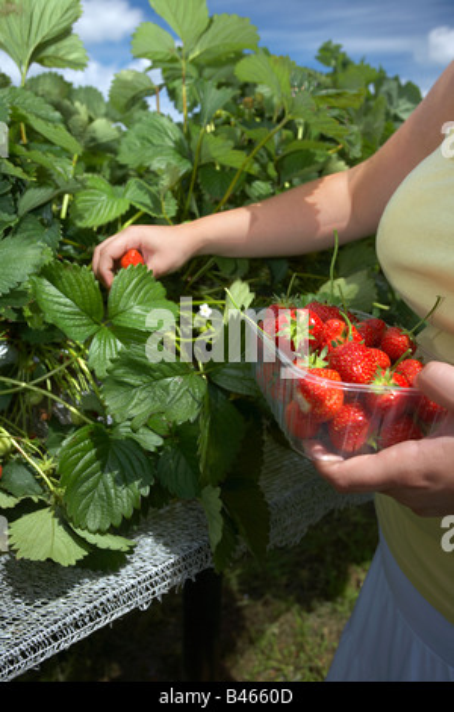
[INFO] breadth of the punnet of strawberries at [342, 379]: 12 cm
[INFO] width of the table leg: 4 cm
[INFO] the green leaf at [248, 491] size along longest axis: 13 cm
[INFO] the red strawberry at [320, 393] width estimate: 4 cm
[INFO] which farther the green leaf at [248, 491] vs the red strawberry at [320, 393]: The green leaf
